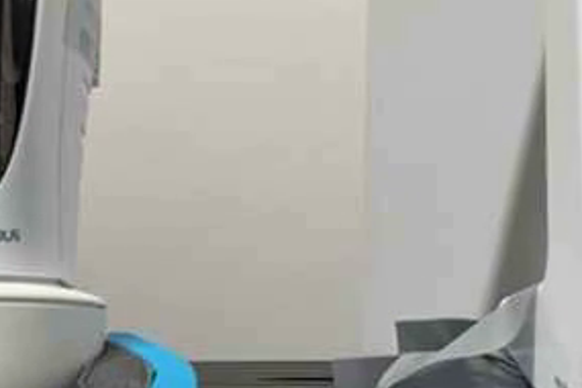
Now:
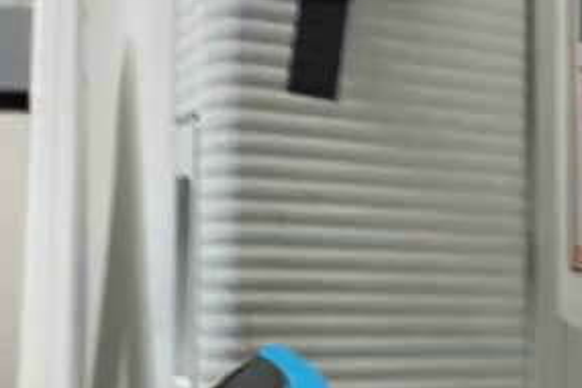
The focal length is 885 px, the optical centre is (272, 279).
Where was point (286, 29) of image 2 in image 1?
out of view
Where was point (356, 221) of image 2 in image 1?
out of view
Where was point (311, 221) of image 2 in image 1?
out of view
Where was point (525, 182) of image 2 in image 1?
out of view
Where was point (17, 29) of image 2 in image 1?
out of view
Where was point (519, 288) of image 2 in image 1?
out of view
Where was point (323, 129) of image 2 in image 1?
out of view
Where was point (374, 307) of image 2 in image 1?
out of view
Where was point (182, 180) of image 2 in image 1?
out of view
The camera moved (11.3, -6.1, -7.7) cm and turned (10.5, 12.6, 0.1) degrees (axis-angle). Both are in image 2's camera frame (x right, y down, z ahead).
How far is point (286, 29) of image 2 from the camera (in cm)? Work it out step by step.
Match in image 1: out of view, so can't triangulate
Estimated depth ≈ 29.8 cm
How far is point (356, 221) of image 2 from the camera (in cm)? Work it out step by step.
Match in image 1: out of view, so can't triangulate
Estimated depth ≈ 30.5 cm
